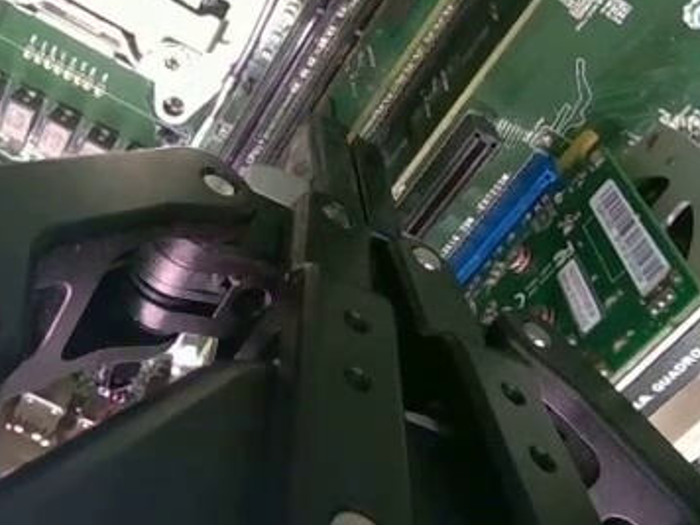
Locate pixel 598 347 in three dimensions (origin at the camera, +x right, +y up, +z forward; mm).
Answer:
(45, -15, 149)

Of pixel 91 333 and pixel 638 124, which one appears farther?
pixel 638 124

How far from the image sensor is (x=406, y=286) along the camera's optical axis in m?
0.13

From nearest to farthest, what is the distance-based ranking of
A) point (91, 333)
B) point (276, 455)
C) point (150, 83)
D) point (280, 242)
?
point (276, 455) → point (91, 333) → point (280, 242) → point (150, 83)

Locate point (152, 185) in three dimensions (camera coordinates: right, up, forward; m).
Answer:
(-0.028, 0.011, 0.107)

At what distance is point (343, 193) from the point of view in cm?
14.6

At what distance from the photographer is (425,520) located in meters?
0.08

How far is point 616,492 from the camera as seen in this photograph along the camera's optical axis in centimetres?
11.2

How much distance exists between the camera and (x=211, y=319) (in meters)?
0.12

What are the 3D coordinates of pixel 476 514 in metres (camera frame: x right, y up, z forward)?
(0.013, -0.027, 0.087)

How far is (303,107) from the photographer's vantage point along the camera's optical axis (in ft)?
0.62

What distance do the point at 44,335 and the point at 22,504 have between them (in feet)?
0.12

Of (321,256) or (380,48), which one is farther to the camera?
(380,48)

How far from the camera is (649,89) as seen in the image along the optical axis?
0.613ft

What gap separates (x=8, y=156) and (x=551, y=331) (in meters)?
0.15

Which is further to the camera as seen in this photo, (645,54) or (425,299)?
(645,54)

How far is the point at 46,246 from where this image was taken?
8.5 centimetres

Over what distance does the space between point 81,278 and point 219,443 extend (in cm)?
3.3

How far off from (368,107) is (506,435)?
0.307ft

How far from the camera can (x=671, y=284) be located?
13.9cm

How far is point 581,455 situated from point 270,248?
55 millimetres

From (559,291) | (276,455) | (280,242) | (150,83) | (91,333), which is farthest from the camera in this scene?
(150,83)
